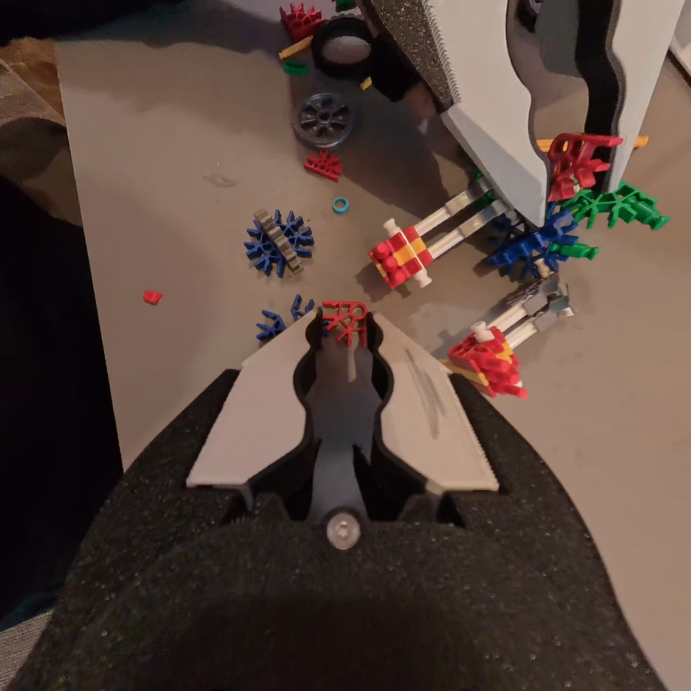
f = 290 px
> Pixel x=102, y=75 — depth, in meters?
approx. 0.193 m
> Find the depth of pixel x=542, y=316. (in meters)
approx. 0.129 m
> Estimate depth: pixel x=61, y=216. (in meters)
approx. 0.252 m
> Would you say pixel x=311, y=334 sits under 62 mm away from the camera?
no
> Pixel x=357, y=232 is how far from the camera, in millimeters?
approx. 167 mm
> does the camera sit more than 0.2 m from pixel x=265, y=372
no
